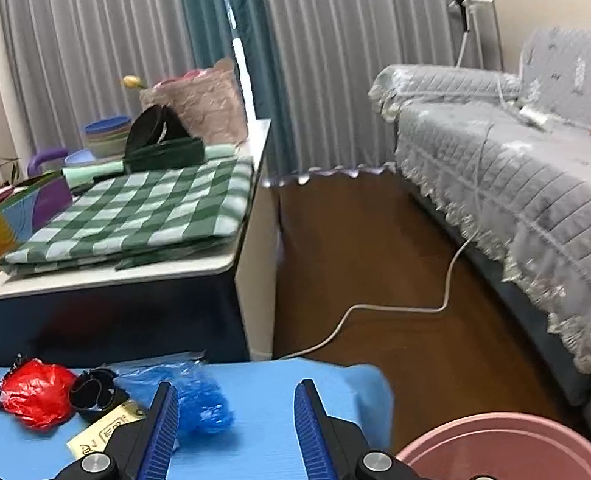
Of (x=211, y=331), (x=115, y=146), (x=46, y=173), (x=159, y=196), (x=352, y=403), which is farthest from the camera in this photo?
(x=115, y=146)

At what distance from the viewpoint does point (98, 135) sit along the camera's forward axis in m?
0.754

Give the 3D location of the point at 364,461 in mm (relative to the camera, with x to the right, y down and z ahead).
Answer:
(17, 48, 72)

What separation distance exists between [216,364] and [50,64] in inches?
91.72

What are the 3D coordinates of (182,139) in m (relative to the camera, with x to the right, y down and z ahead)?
(-0.197, -0.188, 0.640)

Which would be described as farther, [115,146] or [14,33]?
[14,33]

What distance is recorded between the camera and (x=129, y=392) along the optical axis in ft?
0.742

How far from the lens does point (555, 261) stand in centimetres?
55.1

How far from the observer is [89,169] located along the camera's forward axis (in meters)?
0.699

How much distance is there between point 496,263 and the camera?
806 mm

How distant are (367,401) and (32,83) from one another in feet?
8.220

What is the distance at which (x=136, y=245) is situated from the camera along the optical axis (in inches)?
11.59

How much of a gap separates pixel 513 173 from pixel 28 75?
2.497 metres

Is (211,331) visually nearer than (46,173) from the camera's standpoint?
Yes

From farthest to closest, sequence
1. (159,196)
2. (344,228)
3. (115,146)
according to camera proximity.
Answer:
(344,228) > (115,146) > (159,196)

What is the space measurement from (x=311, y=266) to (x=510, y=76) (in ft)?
4.481

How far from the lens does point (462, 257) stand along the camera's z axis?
1.096 meters

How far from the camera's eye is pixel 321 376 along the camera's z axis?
303 mm

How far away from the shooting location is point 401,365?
71.1cm

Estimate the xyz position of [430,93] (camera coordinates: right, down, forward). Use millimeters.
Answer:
(591, -638, 1455)

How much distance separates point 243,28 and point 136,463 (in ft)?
7.014

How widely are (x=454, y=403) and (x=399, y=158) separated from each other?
1135mm

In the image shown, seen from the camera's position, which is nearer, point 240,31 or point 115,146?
point 115,146
